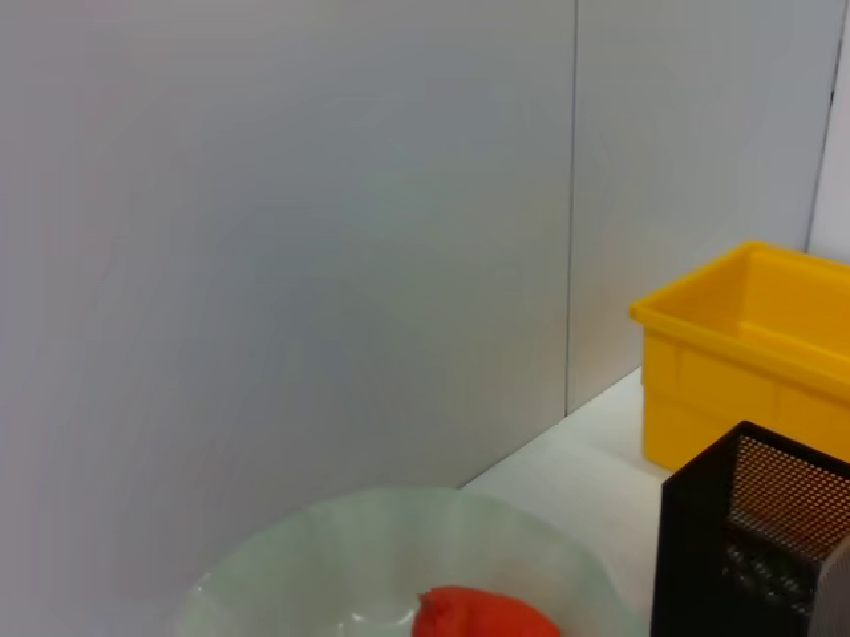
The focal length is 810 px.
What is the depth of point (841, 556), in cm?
32.2
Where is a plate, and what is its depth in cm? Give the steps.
Position in the image: (399, 544)
Endpoints: (219, 562), (599, 562)
Apparent size = 599 − 219 = 380 px
True size ≈ 18.7 cm
Depth = focal length × true size ÷ apparent size = 810 × 18.7 ÷ 380 = 39.9 cm
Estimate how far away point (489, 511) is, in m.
0.43
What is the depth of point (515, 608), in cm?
37.6
